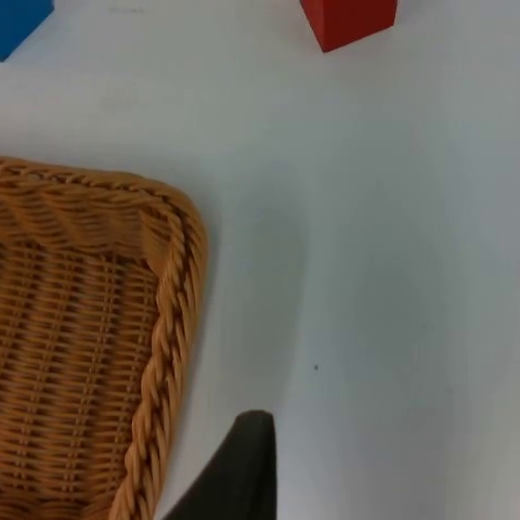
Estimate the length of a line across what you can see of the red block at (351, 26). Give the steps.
True size ≈ 5.1 cm
Edge pixels: (310, 26), (390, 26)
Size in pixels = 390 - 310 = 80 px
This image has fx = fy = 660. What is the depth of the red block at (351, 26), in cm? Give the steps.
Depth = focal length * true size / size in pixels = 660 * 5.1 / 80 = 42.1 cm
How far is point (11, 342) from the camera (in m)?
0.36
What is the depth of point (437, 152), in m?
0.40
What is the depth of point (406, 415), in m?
0.36
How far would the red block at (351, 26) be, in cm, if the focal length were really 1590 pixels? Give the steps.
Depth = focal length * true size / size in pixels = 1590 * 5.1 / 80 = 101.4 cm
